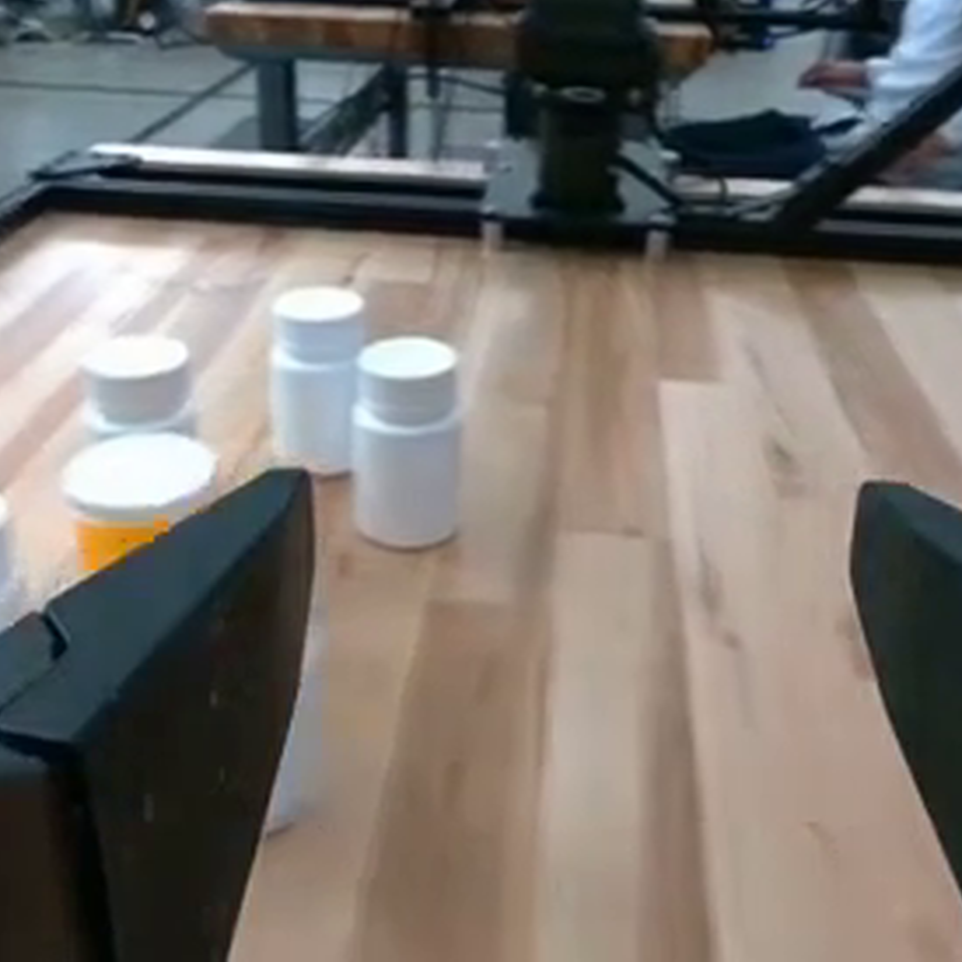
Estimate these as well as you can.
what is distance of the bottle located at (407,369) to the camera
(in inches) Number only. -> 16.1
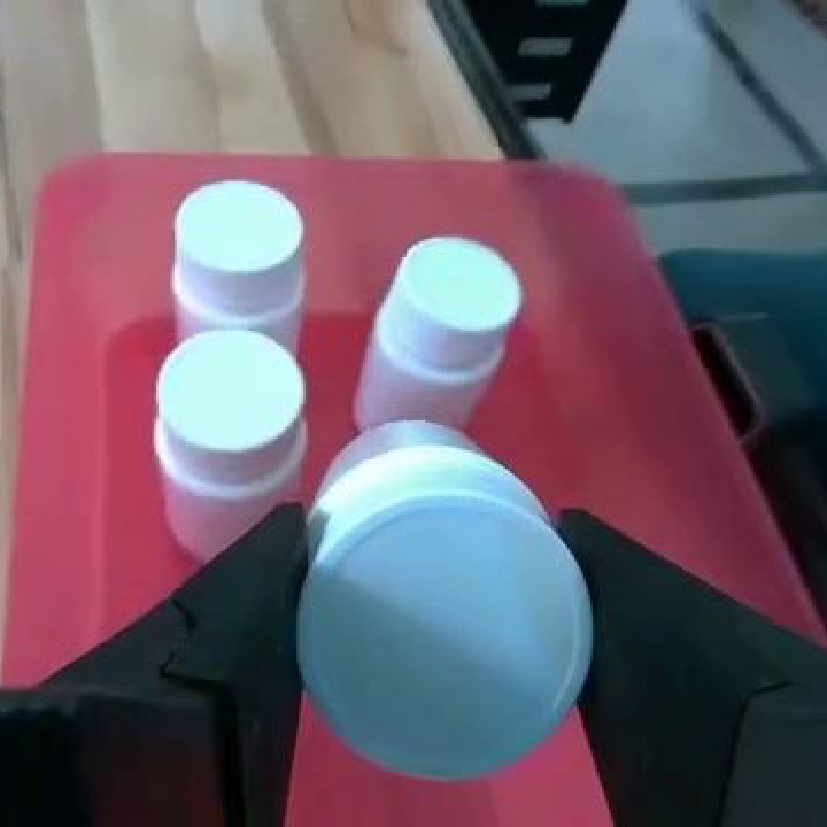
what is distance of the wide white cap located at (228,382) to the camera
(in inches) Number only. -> 7.4
